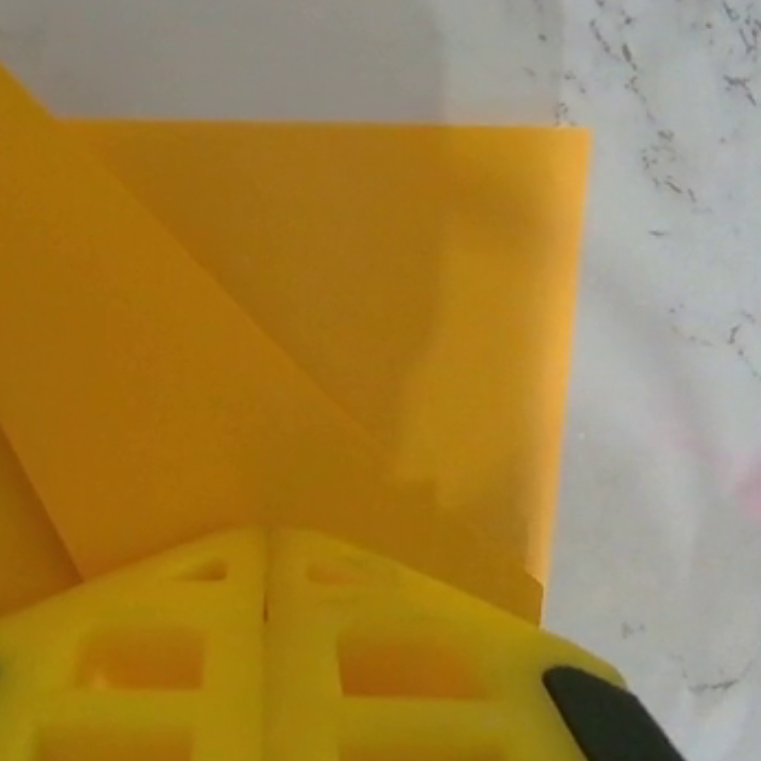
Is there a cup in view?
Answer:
No, there is no cup in view.
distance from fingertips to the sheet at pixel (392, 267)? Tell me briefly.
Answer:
Roughly 3.7 cm.
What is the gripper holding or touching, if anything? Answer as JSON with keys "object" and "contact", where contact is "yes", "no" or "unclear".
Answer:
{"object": "orange folded paper", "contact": "unclear"}
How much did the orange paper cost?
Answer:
The photo can't show what the orange paper cost.
